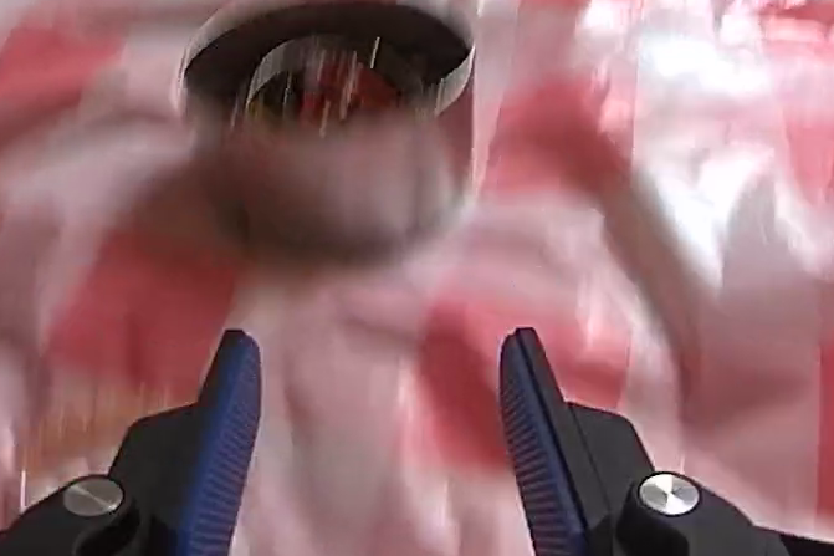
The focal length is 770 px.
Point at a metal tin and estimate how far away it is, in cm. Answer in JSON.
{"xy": [359, 188], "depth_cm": 23.1}
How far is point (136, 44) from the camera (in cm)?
32.9
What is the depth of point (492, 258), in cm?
23.4
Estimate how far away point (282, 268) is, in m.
0.234
